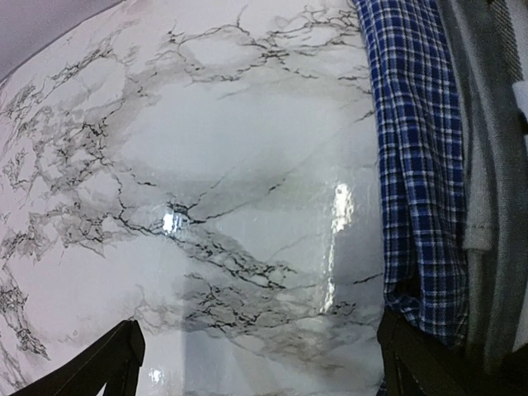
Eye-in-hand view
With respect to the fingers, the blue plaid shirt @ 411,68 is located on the right.
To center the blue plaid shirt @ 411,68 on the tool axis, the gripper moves 6.1 centimeters to the right and 9.2 centimeters up.
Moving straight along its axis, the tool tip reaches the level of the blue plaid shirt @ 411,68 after 4.5 centimeters.
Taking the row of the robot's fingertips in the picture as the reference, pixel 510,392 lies below it.
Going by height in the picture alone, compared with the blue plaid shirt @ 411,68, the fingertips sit lower.
